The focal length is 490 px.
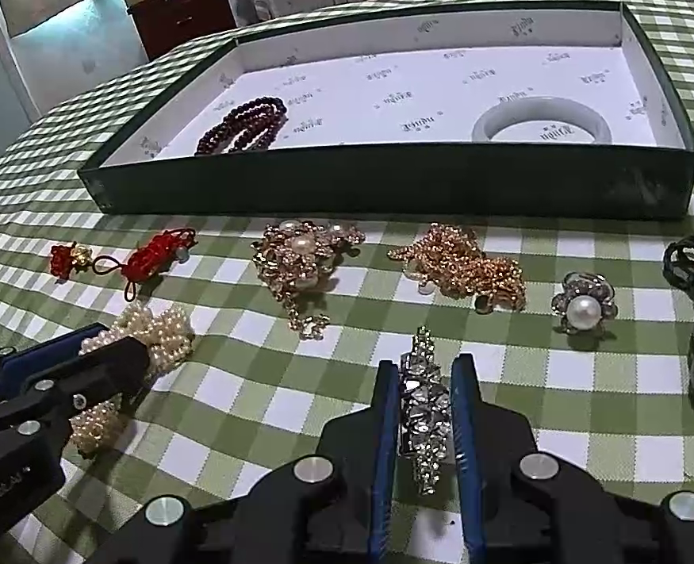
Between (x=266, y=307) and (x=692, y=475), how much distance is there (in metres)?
0.160

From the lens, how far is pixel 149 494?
143 mm

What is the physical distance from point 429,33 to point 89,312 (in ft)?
0.994

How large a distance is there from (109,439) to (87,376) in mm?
32

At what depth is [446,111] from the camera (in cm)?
26.5

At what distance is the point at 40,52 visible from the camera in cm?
201.0

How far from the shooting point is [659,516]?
0.198 feet

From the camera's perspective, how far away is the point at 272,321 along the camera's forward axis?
0.186 m

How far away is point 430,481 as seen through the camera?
11.1 centimetres

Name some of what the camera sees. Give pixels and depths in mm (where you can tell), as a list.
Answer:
- pearl flower ring [583,310]
- tray [396,187]: 198 mm
- crystal bracelet [422,409]

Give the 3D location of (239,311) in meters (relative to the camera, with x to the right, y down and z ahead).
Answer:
(-0.044, 0.012, 0.194)

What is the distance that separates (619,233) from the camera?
168 mm

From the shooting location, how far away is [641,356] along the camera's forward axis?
13.1 centimetres

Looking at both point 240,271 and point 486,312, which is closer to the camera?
point 486,312

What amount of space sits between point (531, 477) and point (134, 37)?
8.964 ft

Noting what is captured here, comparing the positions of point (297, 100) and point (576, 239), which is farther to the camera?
point (297, 100)

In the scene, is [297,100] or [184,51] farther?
[184,51]

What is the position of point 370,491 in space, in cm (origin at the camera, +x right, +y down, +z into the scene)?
(0.3, 3.7, 8.0)
